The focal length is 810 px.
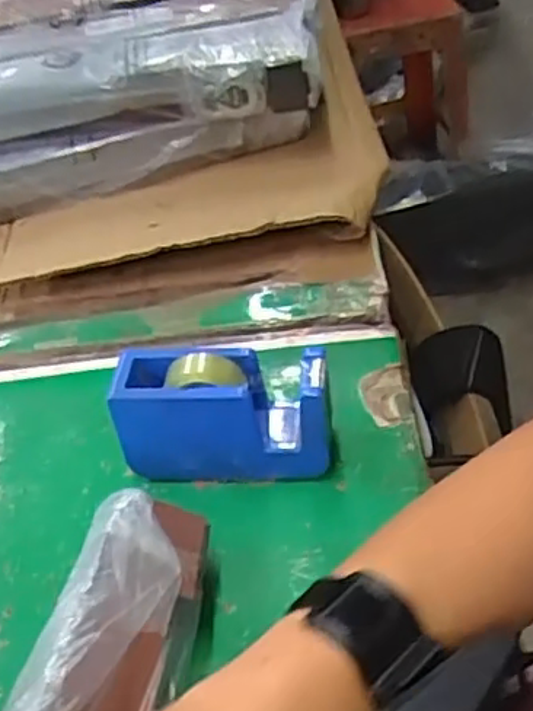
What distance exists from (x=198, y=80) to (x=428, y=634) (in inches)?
21.19

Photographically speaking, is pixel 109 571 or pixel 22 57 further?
pixel 22 57

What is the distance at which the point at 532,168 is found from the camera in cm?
157.2

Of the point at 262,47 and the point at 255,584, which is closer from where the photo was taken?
the point at 255,584

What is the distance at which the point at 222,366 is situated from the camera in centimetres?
49.4

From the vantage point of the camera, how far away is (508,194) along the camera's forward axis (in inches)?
60.53

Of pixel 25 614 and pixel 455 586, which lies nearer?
pixel 455 586

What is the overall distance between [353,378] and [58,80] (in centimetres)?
36.4

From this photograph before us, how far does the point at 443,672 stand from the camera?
30.7cm

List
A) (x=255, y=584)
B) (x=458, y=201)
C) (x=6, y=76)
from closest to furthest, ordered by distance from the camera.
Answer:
1. (x=255, y=584)
2. (x=6, y=76)
3. (x=458, y=201)

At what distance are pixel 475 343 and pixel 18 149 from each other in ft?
2.054

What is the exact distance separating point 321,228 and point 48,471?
0.287m

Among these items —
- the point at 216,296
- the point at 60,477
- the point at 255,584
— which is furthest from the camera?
the point at 216,296

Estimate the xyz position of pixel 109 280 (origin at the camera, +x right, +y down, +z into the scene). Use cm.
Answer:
(-12.4, -5.8, 67.7)

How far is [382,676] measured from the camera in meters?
0.315

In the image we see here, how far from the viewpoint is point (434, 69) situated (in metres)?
1.992

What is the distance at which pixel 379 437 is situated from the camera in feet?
1.766

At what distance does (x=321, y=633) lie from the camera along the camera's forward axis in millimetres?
322

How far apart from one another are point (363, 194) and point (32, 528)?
0.371 meters

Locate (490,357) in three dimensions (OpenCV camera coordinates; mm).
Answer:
(306, 4, 1097)

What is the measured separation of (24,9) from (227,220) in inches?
12.76

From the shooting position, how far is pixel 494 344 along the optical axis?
3.608 feet

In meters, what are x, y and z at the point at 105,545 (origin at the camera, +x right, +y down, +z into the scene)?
(-0.082, 0.098, 0.418)
